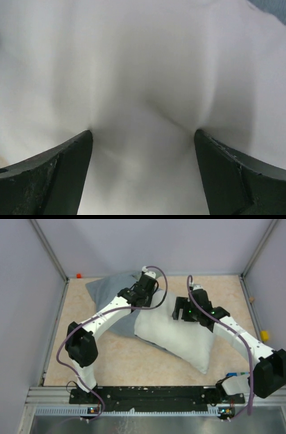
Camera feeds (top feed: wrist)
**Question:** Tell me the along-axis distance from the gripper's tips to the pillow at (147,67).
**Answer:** 4.1 centimeters

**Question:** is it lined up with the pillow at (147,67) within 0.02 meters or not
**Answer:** No

